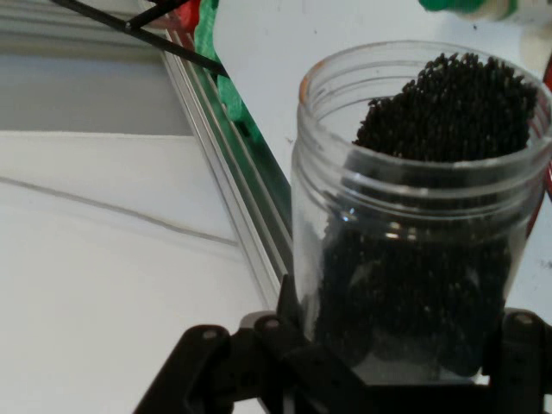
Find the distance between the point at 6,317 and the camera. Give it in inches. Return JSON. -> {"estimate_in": 24.1}
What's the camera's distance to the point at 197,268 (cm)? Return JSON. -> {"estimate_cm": 75.8}
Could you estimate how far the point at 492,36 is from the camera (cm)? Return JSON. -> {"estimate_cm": 36.4}
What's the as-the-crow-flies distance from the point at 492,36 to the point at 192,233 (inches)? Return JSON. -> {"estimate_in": 21.1}
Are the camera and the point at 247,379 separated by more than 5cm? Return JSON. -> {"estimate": true}
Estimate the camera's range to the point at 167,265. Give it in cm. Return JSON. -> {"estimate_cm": 74.6}
